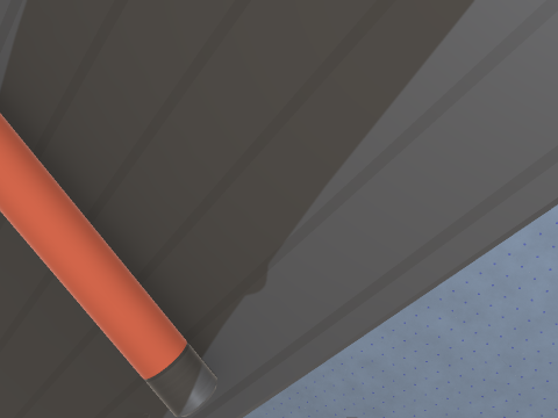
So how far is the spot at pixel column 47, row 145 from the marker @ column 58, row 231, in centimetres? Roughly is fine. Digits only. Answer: 2
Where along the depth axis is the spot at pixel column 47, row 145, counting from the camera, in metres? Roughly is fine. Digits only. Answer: 0.14
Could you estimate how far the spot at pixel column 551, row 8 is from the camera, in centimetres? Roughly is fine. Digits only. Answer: 8
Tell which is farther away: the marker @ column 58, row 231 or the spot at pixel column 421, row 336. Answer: spot at pixel column 421, row 336
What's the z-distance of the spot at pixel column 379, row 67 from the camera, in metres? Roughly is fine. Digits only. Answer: 0.10
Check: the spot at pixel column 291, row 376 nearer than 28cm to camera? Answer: Yes.
